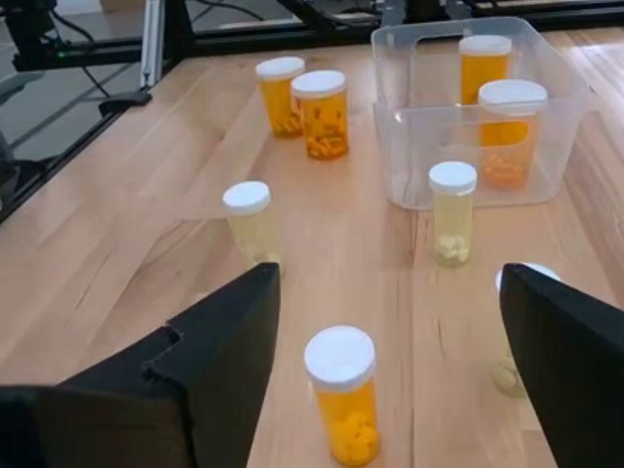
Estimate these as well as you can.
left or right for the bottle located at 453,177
Right
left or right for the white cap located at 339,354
Left
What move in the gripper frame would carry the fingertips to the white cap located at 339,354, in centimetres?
Left 1.5 centimetres / down 5.6 centimetres / forward 4.5 centimetres
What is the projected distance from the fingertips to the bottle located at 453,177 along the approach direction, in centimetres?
16.3 centimetres
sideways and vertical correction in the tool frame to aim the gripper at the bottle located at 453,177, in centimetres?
Right 4.6 centimetres / down 3.0 centimetres
